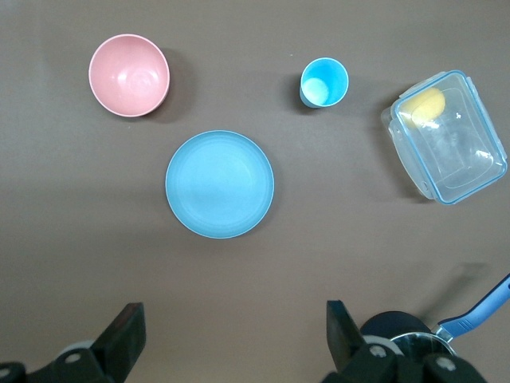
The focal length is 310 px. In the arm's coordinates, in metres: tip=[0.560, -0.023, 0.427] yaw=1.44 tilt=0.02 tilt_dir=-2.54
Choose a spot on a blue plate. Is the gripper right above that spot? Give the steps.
Blue plate: pixel (220, 181)
Where the gripper would land: (252, 201)
Error right in the image ≈ -0.060 m
Error up in the image ≈ 0.039 m
Image right, in the arm's axes = (cos(yaw), sin(yaw)) = (cos(1.44), sin(1.44)) = (0.130, 0.991)
Image up, in the arm's axes = (-sin(yaw), cos(yaw)) = (-0.991, 0.130)
Move = error right × image right + error up × image up = -0.060 × (0.130, 0.991) + 0.039 × (-0.991, 0.130) = (-0.046, -0.054) m
Target = tip + move = (0.560, -0.023) + (-0.046, -0.054) = (0.514, -0.077) m
Length of the move = √((-0.046)² + (-0.054)²) = 0.071 m
Lined up (within 0.02 m)? 0.071 ≥ 0.02, so no
